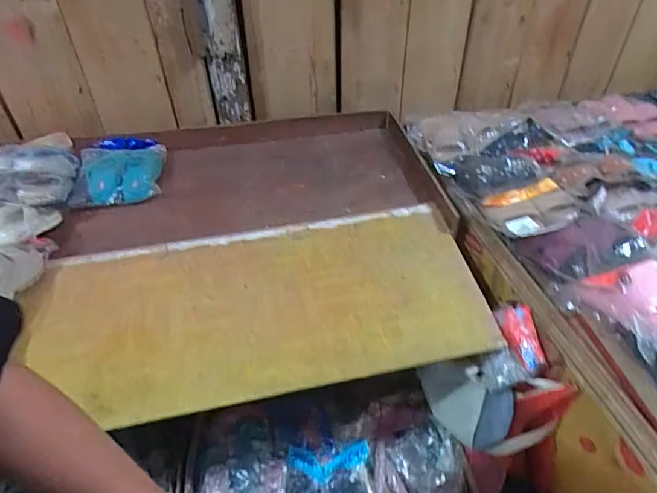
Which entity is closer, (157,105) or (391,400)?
(391,400)

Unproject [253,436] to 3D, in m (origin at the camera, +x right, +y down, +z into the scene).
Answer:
(-0.177, 0.453, 1.117)

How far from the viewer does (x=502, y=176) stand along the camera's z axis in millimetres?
1105

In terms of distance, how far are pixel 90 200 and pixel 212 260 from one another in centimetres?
36.8

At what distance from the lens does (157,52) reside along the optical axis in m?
1.209

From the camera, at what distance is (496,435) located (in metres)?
0.871

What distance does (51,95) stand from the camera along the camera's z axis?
4.174 feet

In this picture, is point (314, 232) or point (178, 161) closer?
point (314, 232)

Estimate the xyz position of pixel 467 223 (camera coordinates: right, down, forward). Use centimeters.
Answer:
(32.1, -5.3, 104.5)

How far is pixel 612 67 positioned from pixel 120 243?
1.857 metres

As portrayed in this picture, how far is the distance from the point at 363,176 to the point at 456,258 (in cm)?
42.9

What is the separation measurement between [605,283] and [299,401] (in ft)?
2.476

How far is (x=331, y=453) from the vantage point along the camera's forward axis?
1.100m

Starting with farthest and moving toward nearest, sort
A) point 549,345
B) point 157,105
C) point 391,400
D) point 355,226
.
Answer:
point 157,105
point 391,400
point 355,226
point 549,345

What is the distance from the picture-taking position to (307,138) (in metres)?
1.328

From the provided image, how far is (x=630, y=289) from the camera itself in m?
0.727

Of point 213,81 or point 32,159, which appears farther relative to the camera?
point 213,81

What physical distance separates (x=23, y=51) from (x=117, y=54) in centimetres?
21.9

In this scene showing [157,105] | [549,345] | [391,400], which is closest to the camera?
[549,345]

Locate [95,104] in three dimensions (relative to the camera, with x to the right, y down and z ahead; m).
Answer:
(-0.621, -0.379, 1.282)

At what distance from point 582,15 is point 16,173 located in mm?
1825

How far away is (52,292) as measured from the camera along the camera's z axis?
0.940 meters

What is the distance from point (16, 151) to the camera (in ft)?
3.708
